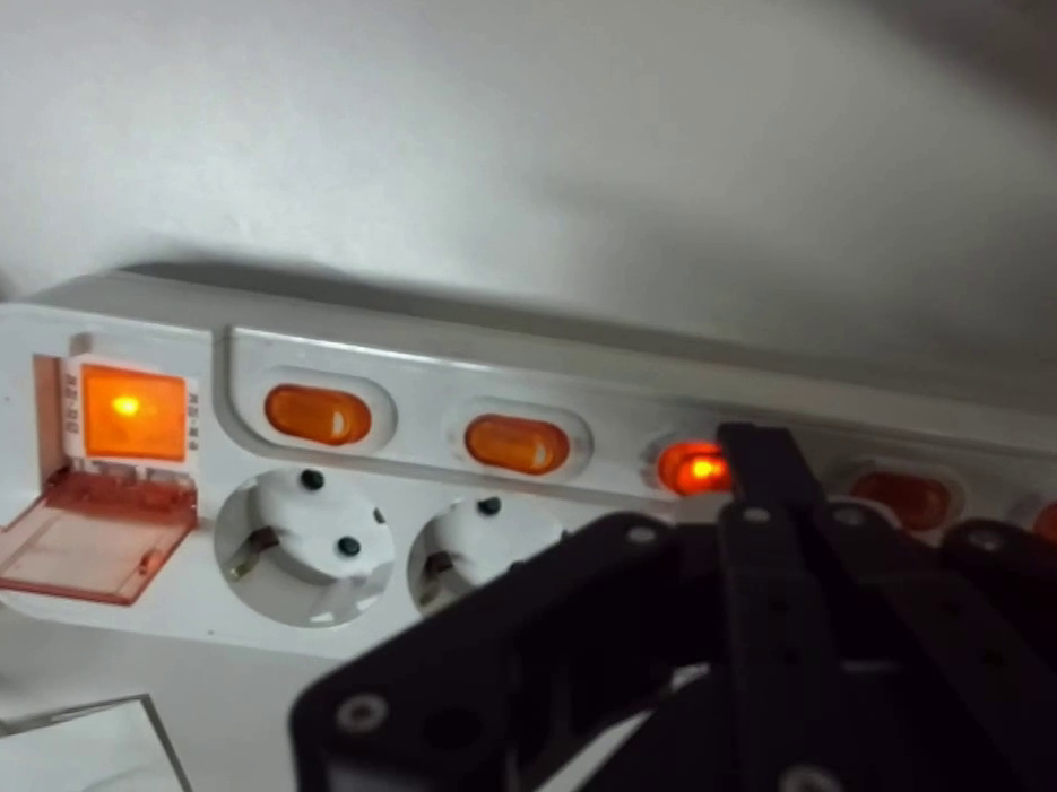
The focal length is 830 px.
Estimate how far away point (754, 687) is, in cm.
8.3
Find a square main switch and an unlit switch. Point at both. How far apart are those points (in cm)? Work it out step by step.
Square main switch: pixel (135, 412), depth ≈ 17.6 cm
Unlit switch: pixel (907, 499), depth ≈ 18.3 cm
Gap across the image ≈ 16.8 cm
Depth gap = 18.3 - 17.6 = 0.7 cm
Total distance = √(gap across the image² + depth gap²) = √(16.8² + 0.7²) = 16.8 cm
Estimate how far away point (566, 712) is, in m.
0.11
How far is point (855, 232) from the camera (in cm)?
19.7
